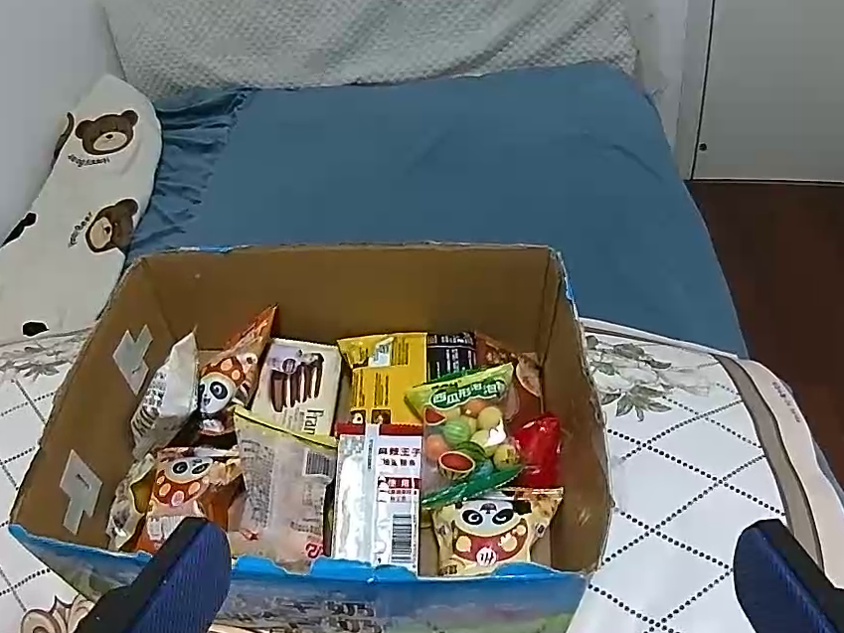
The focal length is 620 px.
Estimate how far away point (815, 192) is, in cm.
190.3
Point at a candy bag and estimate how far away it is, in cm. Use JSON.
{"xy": [486, 532], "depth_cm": 34.8}
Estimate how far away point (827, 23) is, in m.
1.485
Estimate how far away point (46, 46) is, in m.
1.150
